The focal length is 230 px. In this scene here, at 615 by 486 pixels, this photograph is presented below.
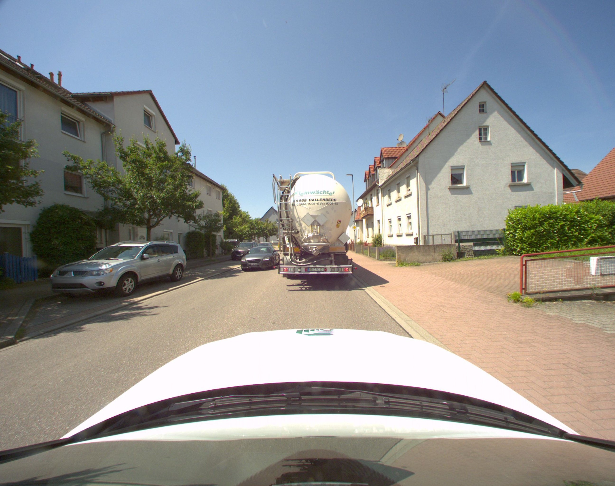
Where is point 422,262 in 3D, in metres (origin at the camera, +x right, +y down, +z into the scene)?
(5.72, 1.04, 11.92)

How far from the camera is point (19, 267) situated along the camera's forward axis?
821cm

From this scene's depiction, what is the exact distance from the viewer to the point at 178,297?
22.4ft

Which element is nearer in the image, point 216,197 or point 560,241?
point 560,241

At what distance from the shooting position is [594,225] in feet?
33.0

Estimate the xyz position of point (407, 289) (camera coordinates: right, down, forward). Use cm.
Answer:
(281, 138, 672)

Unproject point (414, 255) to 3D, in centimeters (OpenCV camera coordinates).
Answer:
(535, 70, 1196)

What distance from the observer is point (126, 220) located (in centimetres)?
1043

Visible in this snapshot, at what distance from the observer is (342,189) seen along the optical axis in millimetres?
7488

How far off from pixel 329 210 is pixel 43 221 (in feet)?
39.6

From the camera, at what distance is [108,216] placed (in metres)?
10.6

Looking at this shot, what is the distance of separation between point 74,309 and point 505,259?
15308 millimetres

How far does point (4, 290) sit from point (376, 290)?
12037 mm

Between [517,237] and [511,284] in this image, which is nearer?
[511,284]

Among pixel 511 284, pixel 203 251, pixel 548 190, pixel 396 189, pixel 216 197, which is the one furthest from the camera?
pixel 216 197

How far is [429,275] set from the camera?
833 centimetres

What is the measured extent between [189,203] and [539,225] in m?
16.3

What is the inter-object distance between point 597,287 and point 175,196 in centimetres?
1367

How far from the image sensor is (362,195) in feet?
103

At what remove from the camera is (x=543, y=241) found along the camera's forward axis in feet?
33.4

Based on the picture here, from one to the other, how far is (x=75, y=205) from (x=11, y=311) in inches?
334

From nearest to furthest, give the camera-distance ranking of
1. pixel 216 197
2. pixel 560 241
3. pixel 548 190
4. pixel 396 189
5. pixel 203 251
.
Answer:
pixel 560 241, pixel 548 190, pixel 396 189, pixel 203 251, pixel 216 197

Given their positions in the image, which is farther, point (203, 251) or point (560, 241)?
point (203, 251)
